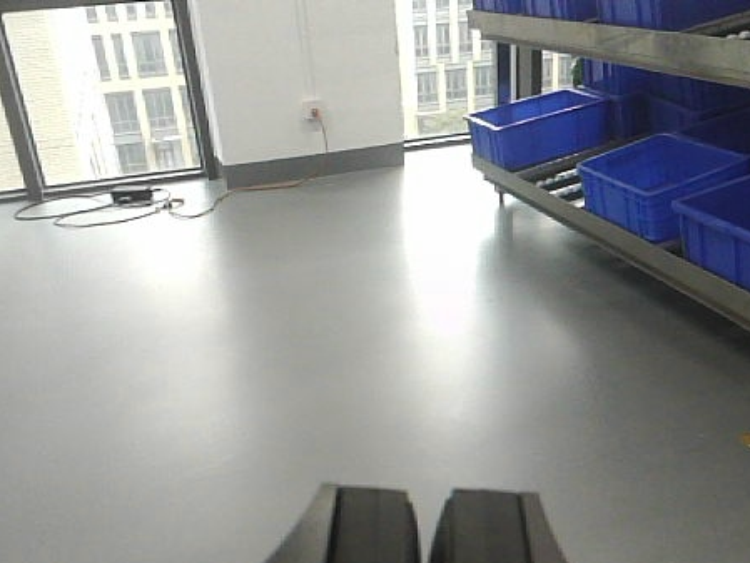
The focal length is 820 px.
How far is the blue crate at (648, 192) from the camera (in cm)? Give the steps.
True span ≈ 43.2 cm
Edge pixels: (593, 212), (742, 158)
Span in pixels = √((742 − 593)² + (212 − 158)²) = 158 px
Distance from the camera = focal length × true span / span in pixels = 820 × 43.2 / 158 = 224.2 cm
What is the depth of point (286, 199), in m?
3.81
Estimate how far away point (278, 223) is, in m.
3.48
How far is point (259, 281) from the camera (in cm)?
286.1
